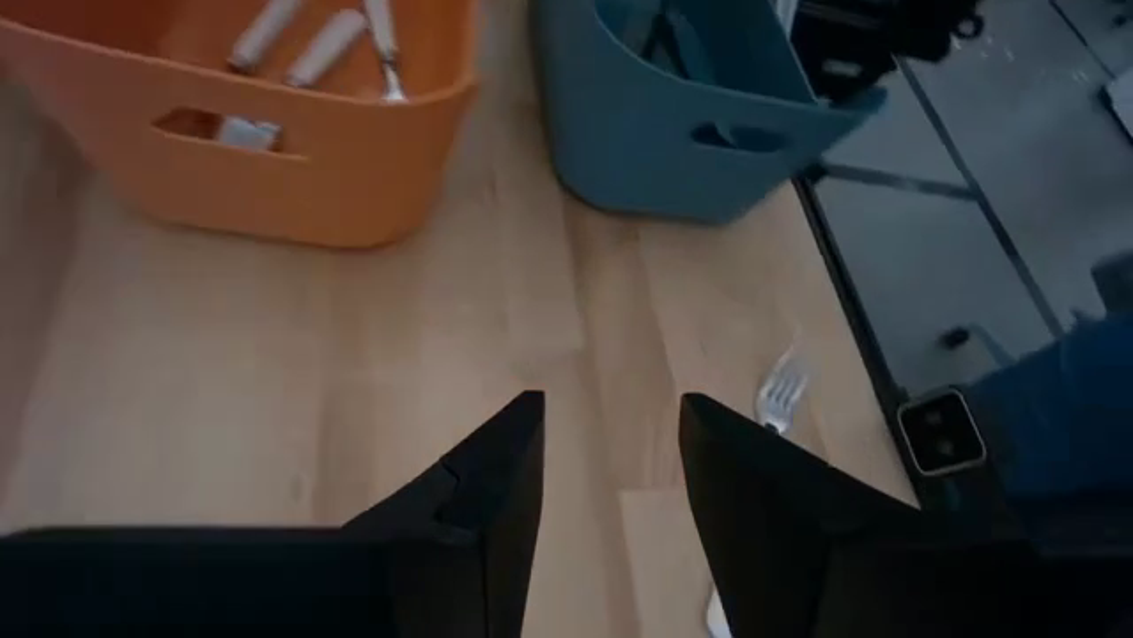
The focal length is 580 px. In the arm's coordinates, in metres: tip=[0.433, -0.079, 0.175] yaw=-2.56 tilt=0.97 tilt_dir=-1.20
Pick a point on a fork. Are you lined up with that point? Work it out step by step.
Fork: pixel (785, 387)
Going straight down, the gripper lands at: (480, 586)
Error right in the image: about 0.179 m
Error up in the image: about 0.122 m
Image right, in the arm's axes = (cos(yaw), sin(yaw)) = (cos(-2.56), sin(-2.56)) = (-0.836, -0.549)
Image up, in the arm's axes = (-sin(yaw), cos(yaw)) = (0.549, -0.836)
Move = error right * image right + error up * image up = 0.179 * (-0.836, -0.549) + 0.122 * (0.549, -0.836) = (-0.083, -0.200) m
Target = tip + move = (0.433, -0.079) + (-0.083, -0.200) = (0.350, -0.279) m
Length of the move = sqrt((-0.083)^2 + (-0.200)^2) = 0.217 m
Lined up (within 0.02 m)? 0.217 >= 0.02, so no
